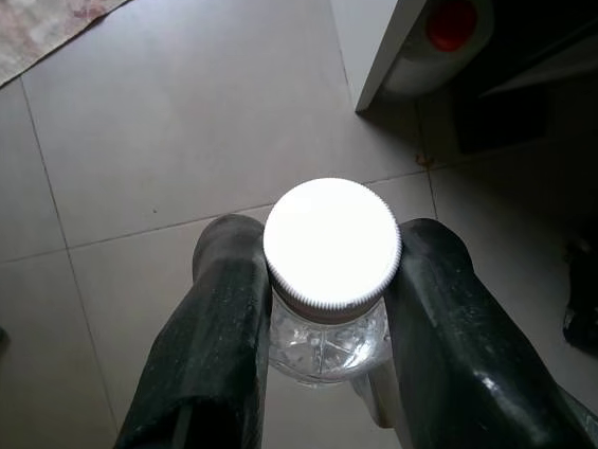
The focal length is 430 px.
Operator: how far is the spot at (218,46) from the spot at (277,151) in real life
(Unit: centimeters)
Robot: 17.8 cm.
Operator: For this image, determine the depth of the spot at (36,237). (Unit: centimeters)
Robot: 70.5 cm.
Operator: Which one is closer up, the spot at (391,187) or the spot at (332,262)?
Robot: The spot at (332,262).
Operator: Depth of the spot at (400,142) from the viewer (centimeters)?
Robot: 61.4 cm.
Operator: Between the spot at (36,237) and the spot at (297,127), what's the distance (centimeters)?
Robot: 47.3 cm.
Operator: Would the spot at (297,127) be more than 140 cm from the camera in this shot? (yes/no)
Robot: No.
